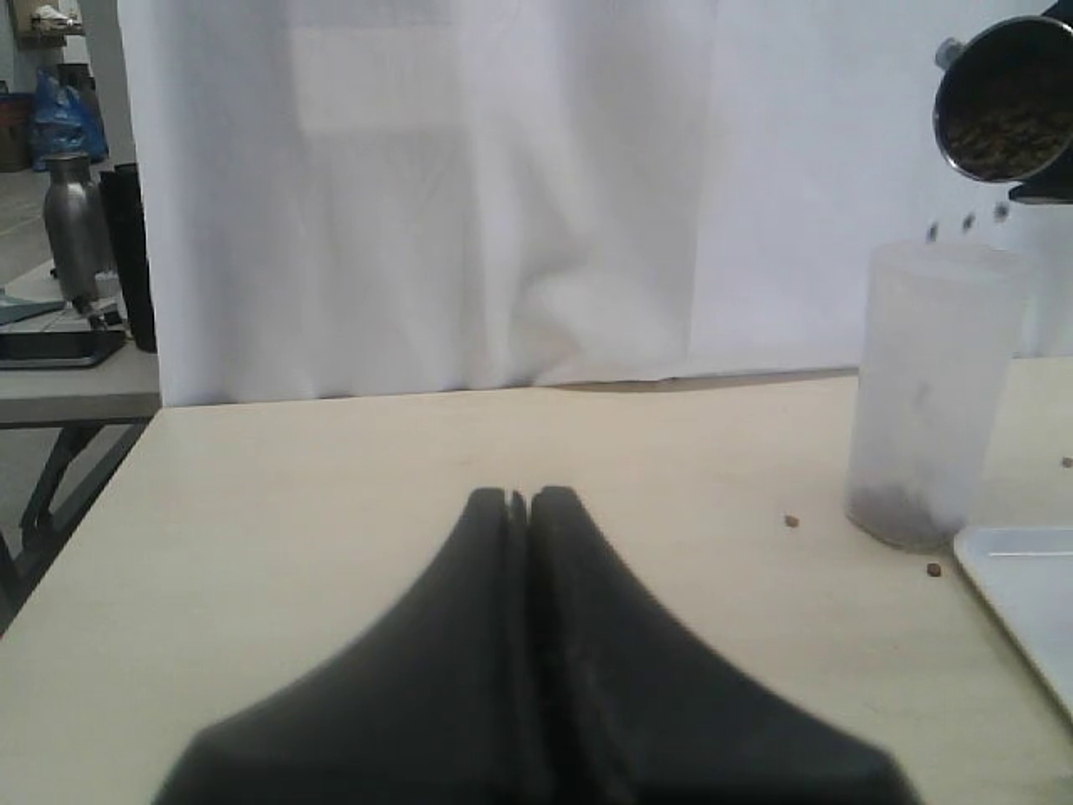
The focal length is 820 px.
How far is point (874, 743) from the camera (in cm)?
37.1
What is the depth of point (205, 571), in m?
0.502
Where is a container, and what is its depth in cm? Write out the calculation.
Pixel: (948, 302)
Edges: (920, 551), (954, 246)
Span in pixels = √((954 − 920)² + (551 − 246)²) = 307 px
Real span ≈ 18.1 cm
Depth = focal length × real span / span in pixels = 820 × 18.1 / 307 = 48.3 cm
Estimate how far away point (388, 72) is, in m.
0.615
